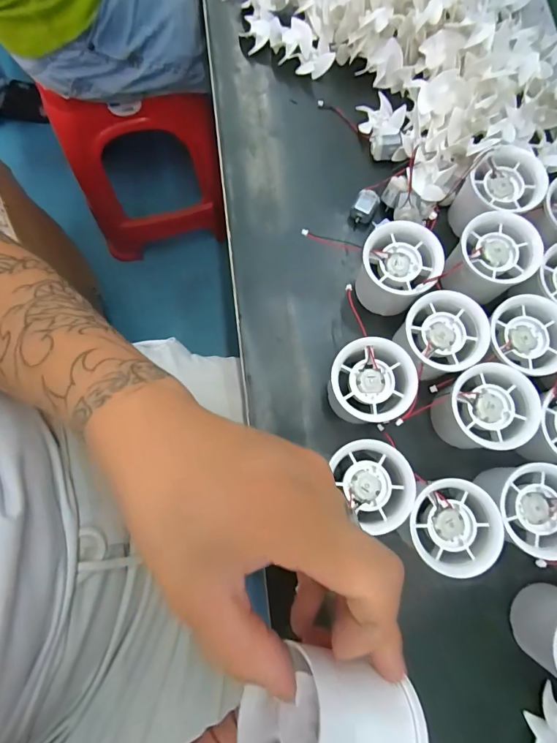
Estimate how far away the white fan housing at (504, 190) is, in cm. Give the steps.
Edge pixels: (447, 212), (548, 175)
Actual span ≈ 8.5 cm
Apparent span = √((548 - 447)² + (212 - 175)²) = 108 px
Focal length ≈ 410 px
Depth = focal length · actual span / apparent span = 410 · 8.5 / 108 = 32.3 cm
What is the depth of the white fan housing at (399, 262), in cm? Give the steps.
Edge pixels: (398, 220), (398, 314)
Actual span ≈ 7.3 cm
Apparent span = 314 - 220 = 94 px
Depth = focal length · actual span / apparent span = 410 · 7.3 / 94 = 31.8 cm
